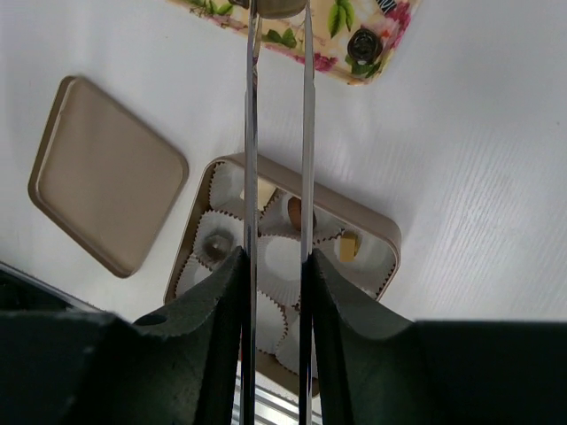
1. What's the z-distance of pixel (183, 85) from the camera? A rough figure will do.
Roughly 35 cm from the viewpoint.
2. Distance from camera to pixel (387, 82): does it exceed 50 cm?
no
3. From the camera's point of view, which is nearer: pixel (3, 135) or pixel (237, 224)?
Pixel (237, 224) is closest.
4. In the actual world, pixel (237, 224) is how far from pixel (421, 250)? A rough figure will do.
~17 cm
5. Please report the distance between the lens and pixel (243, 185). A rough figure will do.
Roughly 34 cm.
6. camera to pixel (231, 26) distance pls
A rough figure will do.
It's roughly 31 cm from the lens.
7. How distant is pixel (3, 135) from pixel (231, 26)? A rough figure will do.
Roughly 36 cm in a straight line.
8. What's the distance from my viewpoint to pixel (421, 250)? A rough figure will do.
Around 32 cm.
